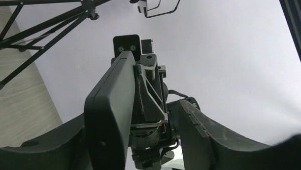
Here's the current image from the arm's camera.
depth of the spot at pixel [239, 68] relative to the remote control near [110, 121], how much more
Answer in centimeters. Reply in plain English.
That's about 76.5 cm.

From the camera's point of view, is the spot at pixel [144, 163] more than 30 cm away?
yep

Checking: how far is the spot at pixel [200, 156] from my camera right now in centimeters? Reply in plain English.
8.2 cm, roughly.

